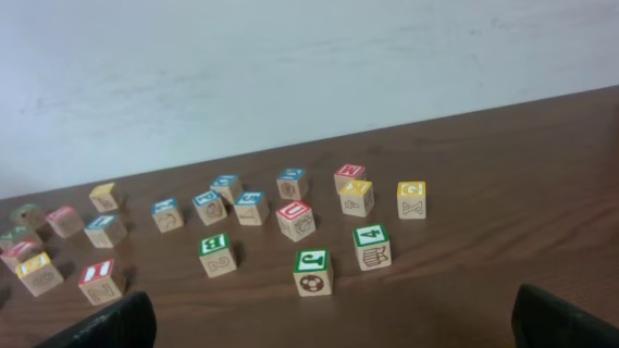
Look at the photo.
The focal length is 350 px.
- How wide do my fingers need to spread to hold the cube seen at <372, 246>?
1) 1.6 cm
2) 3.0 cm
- 2)
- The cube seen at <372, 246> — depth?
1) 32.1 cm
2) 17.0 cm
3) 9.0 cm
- 1)
